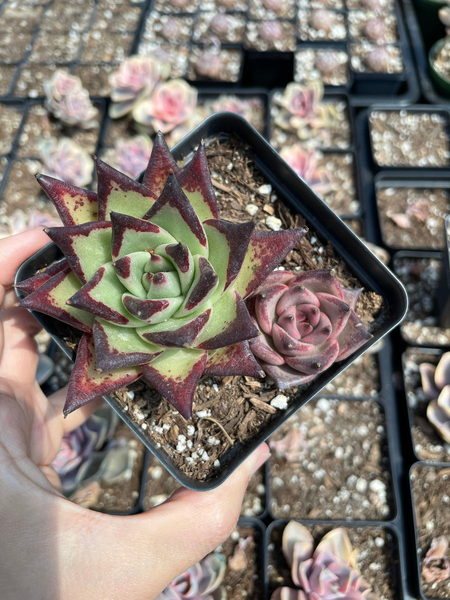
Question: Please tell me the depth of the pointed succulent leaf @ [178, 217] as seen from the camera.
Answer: about 176 mm

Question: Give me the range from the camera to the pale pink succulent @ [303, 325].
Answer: about 191 mm

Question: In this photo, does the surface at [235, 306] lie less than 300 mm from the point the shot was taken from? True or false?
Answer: true

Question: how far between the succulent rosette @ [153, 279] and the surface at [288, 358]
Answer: about 53 mm

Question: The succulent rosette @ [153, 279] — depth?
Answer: about 171 mm

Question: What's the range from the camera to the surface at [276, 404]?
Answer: about 203 mm

